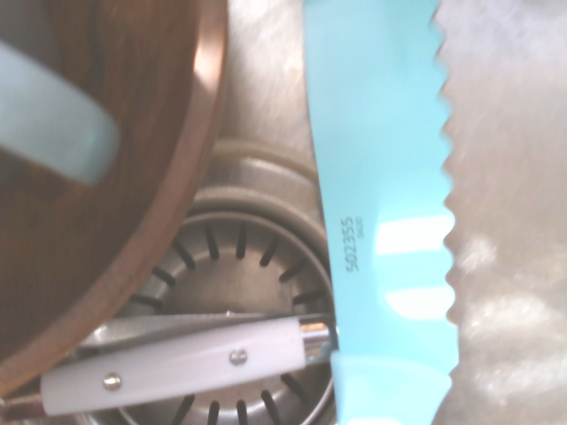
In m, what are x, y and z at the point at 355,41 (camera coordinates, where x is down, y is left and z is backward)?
(-0.058, -0.024, -0.181)

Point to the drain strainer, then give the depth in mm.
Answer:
(248,258), 190 mm

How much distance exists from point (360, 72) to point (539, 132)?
0.201 feet

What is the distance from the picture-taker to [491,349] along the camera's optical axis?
175 mm

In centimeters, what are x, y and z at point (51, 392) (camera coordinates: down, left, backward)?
(5.2, 6.7, -15.6)

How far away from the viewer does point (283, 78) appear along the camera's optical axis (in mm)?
181

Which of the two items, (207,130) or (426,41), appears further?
(426,41)

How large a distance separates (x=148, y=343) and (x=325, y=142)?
86 millimetres

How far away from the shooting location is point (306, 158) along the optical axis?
0.180 metres

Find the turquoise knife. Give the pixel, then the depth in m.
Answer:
[382,177], 0.180 m

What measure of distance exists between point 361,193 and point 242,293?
0.055 m

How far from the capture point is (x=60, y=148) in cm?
9.1

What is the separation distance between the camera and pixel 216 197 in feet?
0.582

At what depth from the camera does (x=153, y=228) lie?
116 millimetres

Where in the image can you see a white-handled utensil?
(186, 363)

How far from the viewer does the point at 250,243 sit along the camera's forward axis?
18.9 cm

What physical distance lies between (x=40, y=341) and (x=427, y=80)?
0.140 metres

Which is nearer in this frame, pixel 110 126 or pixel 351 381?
pixel 110 126

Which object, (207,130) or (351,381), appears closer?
(207,130)

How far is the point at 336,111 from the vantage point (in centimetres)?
18.1
